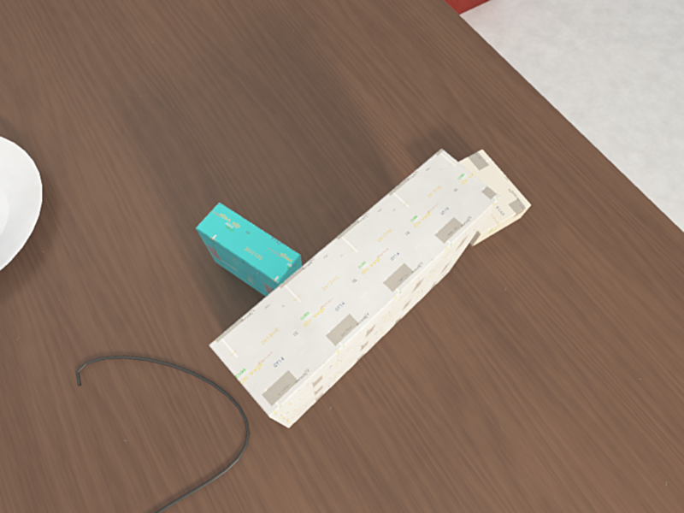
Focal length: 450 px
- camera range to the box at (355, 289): 11.5 inches
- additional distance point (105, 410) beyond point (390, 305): 3.8 inches
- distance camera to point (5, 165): 18.9 inches
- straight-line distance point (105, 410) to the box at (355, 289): 10.6 inches
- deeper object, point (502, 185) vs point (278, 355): point (502, 185)
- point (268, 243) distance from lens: 15.1 inches
